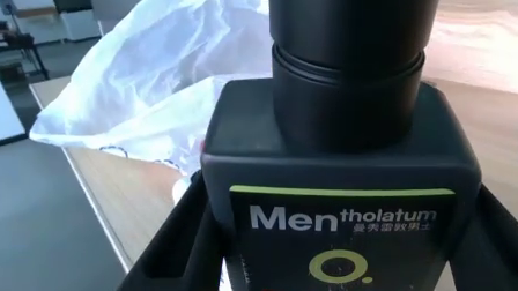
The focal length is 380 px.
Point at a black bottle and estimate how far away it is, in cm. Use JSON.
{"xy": [342, 169], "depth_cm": 8.3}
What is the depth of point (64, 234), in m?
1.742
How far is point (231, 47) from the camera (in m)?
0.551
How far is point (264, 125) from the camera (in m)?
0.091
